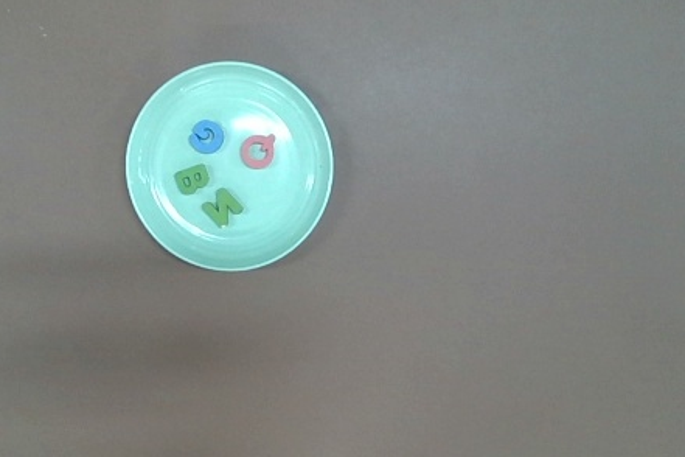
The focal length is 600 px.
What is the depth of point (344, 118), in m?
0.59
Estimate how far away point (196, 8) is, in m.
0.57
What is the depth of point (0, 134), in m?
0.60
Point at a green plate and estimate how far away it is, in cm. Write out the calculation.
Pixel: (229, 163)
Edge pixels: (126, 166), (333, 166)
Apparent span = 333 − 126 = 207 px
Physical span ≈ 19.8 cm
Distance from the camera = focal length × physical span ÷ apparent span = 600 × 19.8 ÷ 207 = 57.4 cm
